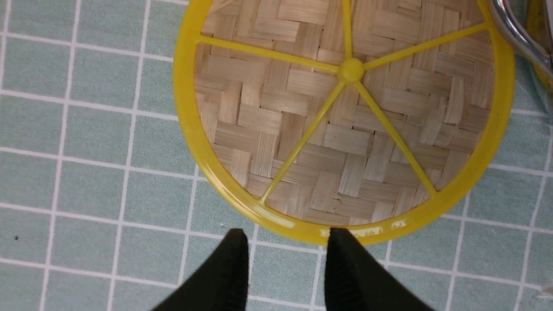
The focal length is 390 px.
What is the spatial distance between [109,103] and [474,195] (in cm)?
26.1

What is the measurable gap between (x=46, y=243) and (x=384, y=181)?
0.237m

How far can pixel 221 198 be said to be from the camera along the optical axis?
10.79 inches

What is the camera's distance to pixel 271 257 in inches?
10.88

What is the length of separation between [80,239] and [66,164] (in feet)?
0.176

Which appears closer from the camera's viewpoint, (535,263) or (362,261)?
(362,261)

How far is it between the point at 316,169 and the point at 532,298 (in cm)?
18.4

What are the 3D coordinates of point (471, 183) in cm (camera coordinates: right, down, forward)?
(12.7, 1.5, 25.6)

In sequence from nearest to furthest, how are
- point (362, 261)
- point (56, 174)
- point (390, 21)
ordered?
point (362, 261) < point (390, 21) < point (56, 174)

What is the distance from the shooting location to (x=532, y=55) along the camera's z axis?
195 mm

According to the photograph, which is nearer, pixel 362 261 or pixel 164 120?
pixel 362 261

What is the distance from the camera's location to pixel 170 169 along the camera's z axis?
27.3 centimetres

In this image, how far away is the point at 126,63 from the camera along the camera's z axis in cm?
27.0

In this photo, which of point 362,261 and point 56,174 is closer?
point 362,261

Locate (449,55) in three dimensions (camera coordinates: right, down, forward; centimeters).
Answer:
(10.6, -6.5, 24.3)

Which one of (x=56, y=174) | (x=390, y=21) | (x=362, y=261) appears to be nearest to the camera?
(x=362, y=261)

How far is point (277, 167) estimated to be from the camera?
0.821 ft

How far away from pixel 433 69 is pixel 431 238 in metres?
0.116

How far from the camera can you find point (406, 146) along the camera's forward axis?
0.245m

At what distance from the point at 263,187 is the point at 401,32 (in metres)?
0.128

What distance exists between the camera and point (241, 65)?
9.65 inches

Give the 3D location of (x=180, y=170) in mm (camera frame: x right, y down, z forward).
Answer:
(-69, 7, 273)

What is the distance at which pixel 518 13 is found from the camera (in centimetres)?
26.5
